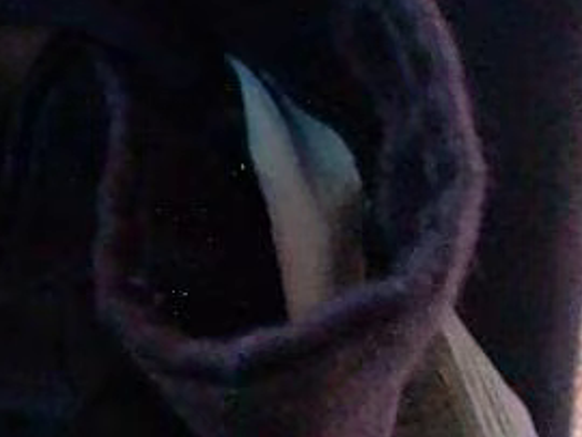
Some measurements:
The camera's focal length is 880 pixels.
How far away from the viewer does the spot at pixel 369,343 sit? The camera is 5.3 centimeters from the spot at pixel 369,343.
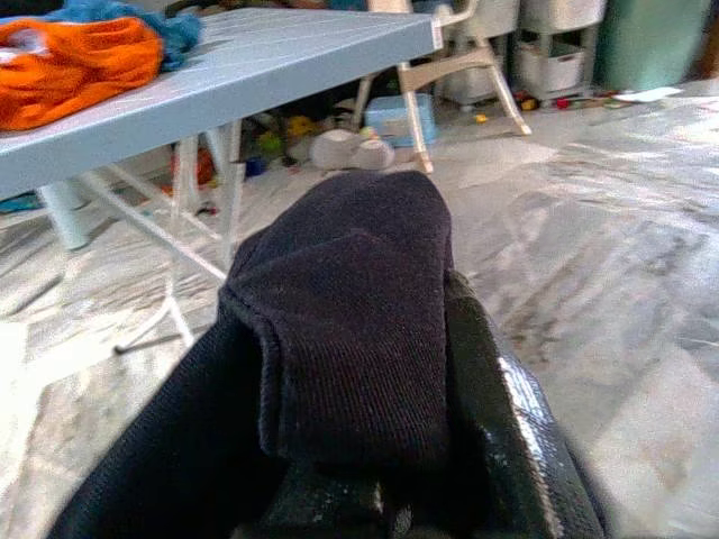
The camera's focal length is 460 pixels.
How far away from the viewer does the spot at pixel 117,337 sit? The camera is 131.8 centimeters from the spot at pixel 117,337.
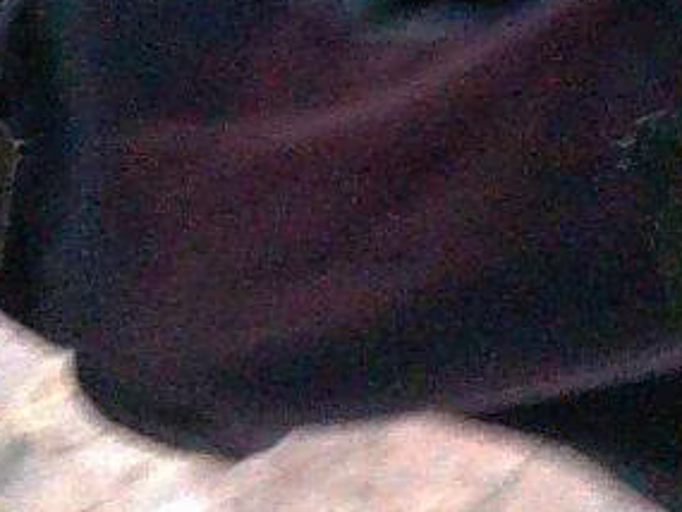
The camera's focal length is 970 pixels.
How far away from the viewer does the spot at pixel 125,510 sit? The camera is 81.8 centimeters from the spot at pixel 125,510.
